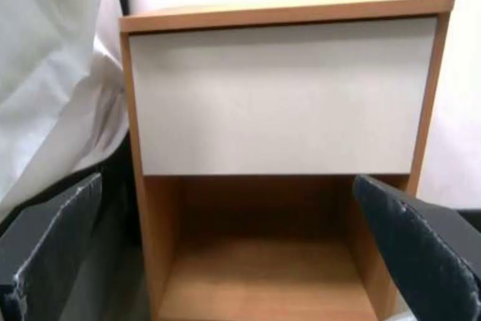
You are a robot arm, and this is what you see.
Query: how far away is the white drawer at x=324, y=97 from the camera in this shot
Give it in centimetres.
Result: About 37cm from the camera.
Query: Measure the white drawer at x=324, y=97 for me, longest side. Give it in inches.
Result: My estimate is 14in.
